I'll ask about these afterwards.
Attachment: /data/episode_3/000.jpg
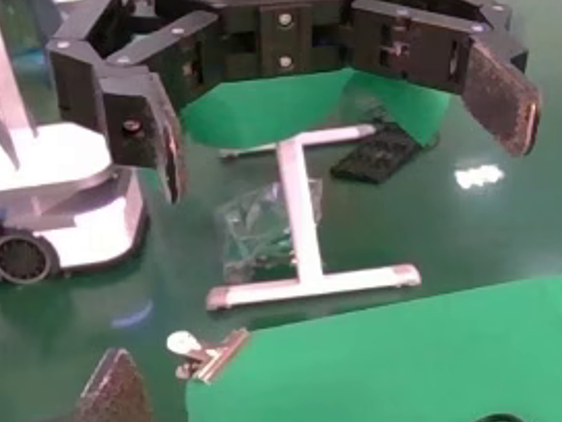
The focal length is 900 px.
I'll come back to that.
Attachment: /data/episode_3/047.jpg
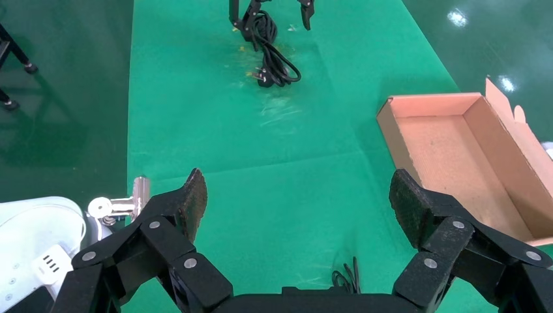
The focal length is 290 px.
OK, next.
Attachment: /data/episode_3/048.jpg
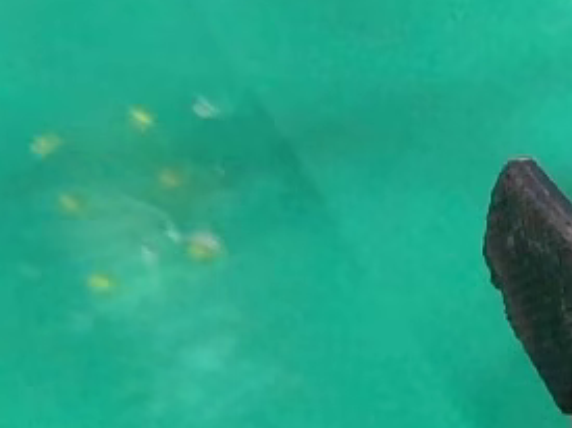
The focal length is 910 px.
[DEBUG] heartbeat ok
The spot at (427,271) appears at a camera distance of 53 cm.
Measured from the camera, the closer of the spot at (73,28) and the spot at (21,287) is the spot at (21,287).
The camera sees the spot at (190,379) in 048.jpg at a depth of 46 cm.
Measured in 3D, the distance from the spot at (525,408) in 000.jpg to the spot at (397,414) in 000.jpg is 10 cm.
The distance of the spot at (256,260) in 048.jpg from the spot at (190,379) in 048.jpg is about 9 cm.
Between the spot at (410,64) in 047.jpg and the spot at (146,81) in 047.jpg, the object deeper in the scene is the spot at (410,64) in 047.jpg.
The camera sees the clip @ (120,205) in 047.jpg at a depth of 31 cm.
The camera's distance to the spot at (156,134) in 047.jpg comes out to 39 cm.
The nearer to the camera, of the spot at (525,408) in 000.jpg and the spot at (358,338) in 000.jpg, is the spot at (525,408) in 000.jpg.
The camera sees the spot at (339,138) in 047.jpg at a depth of 44 cm.
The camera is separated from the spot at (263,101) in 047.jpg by 45 cm.
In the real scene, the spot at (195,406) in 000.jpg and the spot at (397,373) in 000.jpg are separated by 16 cm, point to point.
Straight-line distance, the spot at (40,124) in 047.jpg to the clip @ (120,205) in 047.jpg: 108 cm.
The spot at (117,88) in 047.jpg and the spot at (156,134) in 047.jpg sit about 103 cm from each other.
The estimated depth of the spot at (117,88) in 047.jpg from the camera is 122 cm.
